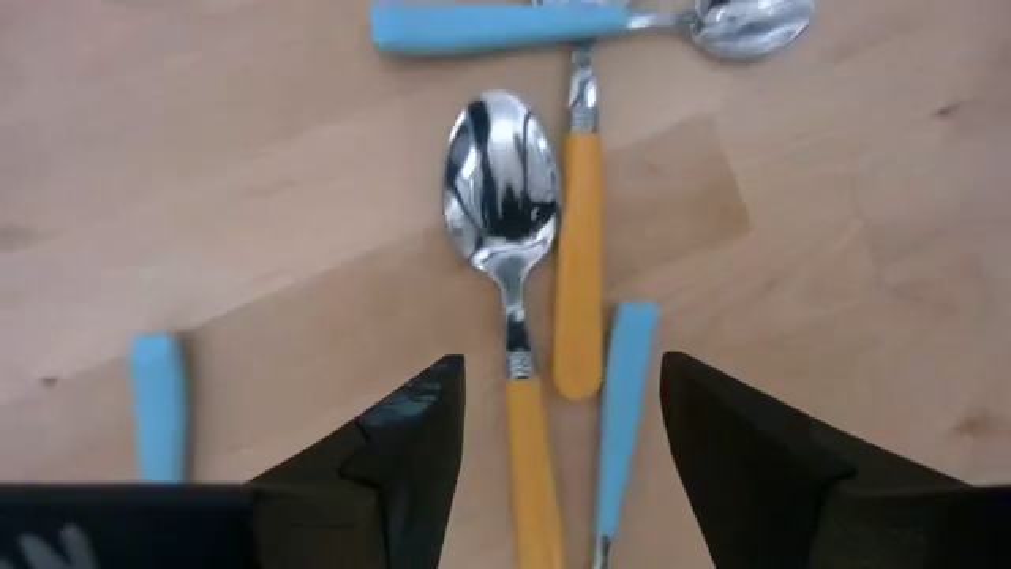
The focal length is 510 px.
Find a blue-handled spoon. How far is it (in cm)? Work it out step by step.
Position in the image: (621, 413)
Edge pixels: (599, 433), (636, 437)
Size in the image = √((636 − 599)² + (437 − 433)²) = 37 px
Physical size ≈ 1.4 cm
Distance = focal length × physical size / size in the image = 510 × 1.4 / 37 = 19.3 cm
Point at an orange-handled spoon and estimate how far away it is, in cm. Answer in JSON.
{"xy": [509, 301], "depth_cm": 18.6}
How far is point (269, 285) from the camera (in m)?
0.179
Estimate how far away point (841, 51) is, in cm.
19.2
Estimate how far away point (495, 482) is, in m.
0.192
